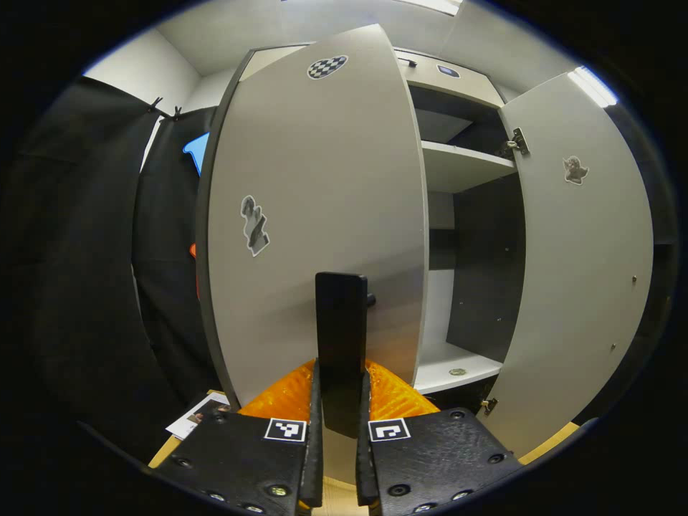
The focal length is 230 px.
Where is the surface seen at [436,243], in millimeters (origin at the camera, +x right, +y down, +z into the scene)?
(224, -41, 526)

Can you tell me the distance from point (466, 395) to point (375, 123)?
477mm

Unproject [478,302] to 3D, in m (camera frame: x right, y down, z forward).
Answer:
(0.292, 0.107, 0.428)

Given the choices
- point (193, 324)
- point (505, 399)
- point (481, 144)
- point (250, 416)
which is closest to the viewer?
point (250, 416)

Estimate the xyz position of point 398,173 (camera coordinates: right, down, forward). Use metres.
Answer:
(0.038, -0.065, 0.144)

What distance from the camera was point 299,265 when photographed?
0.151m

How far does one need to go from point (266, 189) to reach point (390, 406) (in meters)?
0.163

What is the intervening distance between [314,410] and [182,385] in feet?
3.369

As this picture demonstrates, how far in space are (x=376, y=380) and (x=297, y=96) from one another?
0.237 m

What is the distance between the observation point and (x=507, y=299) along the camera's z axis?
33.2cm

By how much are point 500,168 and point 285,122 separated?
347 millimetres

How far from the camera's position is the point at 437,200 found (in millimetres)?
520

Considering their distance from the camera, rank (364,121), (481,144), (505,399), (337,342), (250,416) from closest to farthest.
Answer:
(250,416) → (337,342) → (364,121) → (505,399) → (481,144)

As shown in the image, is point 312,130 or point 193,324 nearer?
point 312,130

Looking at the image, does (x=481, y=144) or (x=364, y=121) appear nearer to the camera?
(x=364, y=121)

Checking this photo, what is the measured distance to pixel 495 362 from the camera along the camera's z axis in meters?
0.310

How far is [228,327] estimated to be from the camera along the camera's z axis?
0.505ft

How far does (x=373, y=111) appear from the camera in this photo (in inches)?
5.58

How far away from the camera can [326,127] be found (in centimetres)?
14.5

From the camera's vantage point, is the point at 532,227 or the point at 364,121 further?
the point at 532,227

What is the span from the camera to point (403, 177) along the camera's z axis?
0.472 feet

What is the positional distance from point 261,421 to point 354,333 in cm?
6.8

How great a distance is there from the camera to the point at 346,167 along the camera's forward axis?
14.7 cm
